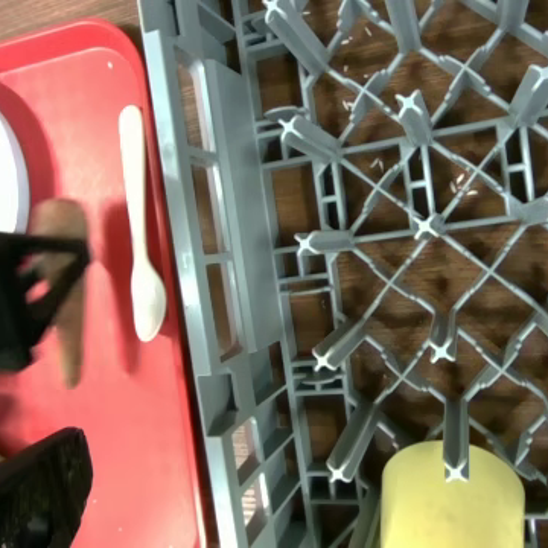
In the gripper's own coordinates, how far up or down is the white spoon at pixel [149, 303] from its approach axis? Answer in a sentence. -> Move the gripper 8.6 centimeters down.
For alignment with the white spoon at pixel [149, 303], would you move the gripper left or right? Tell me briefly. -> Should be left.
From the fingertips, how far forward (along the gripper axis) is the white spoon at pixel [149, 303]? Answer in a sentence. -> It's 22.2 centimeters.
